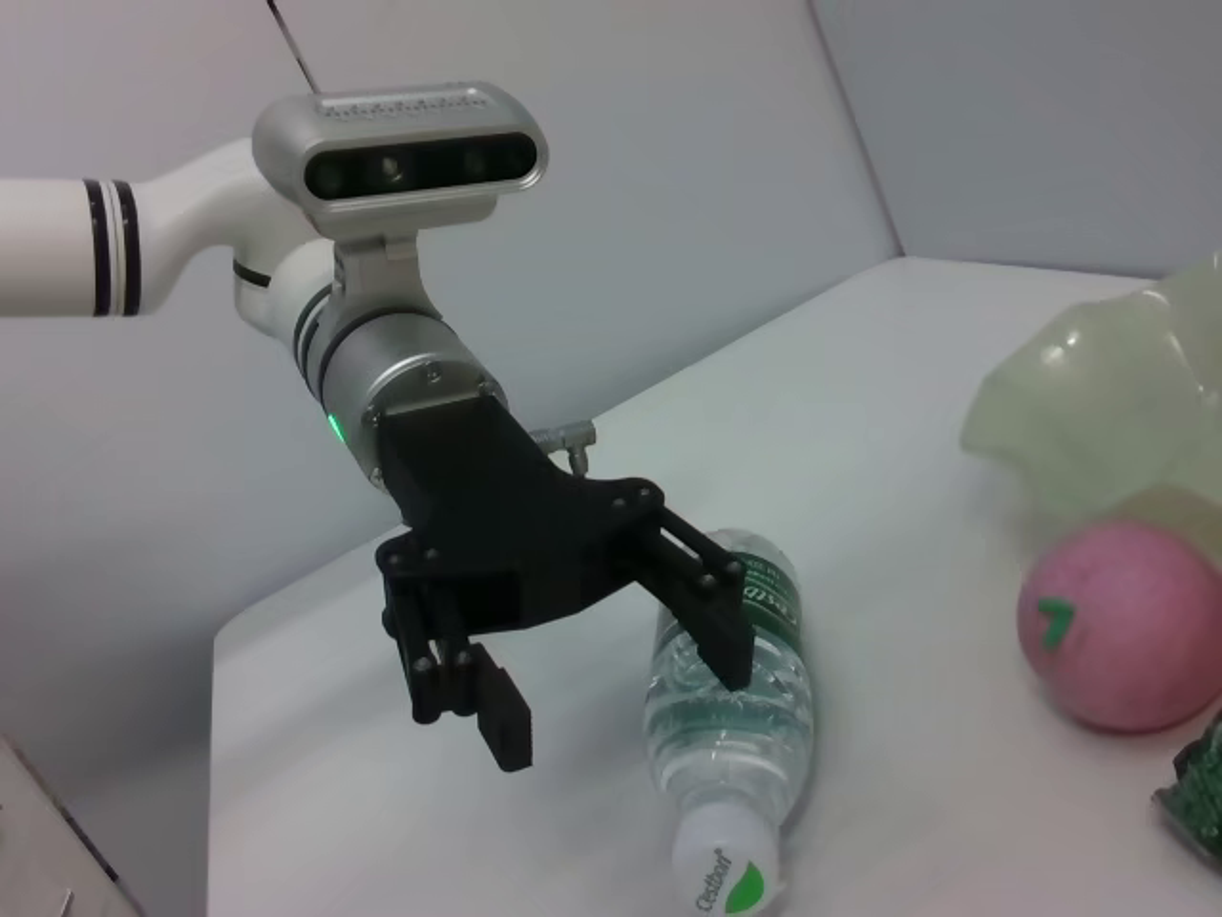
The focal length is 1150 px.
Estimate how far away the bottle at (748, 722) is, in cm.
39.0
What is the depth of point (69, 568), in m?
0.81
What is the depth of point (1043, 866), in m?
0.34
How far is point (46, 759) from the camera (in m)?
0.84
